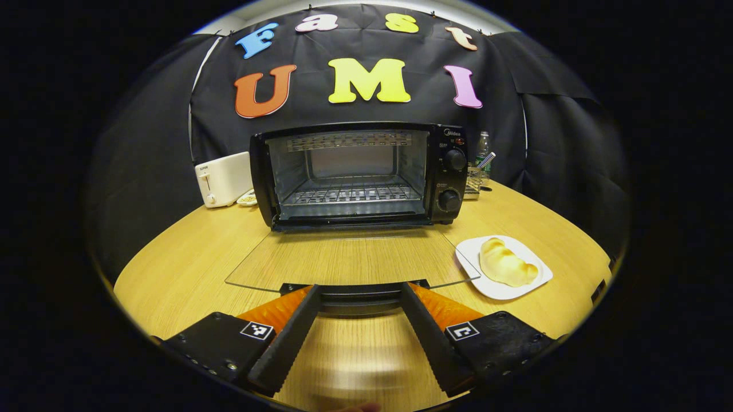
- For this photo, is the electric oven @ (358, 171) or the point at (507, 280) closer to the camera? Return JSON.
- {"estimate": "point at (507, 280)"}
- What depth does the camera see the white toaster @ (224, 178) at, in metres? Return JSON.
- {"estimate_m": 0.385}
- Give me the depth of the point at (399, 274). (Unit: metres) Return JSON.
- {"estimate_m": 0.193}
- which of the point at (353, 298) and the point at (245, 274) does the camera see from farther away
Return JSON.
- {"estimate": "point at (245, 274)"}
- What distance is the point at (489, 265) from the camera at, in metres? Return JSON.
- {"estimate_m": 0.167}
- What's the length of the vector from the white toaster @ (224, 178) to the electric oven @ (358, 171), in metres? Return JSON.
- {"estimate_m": 0.370}
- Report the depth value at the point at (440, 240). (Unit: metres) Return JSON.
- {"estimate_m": 0.248}
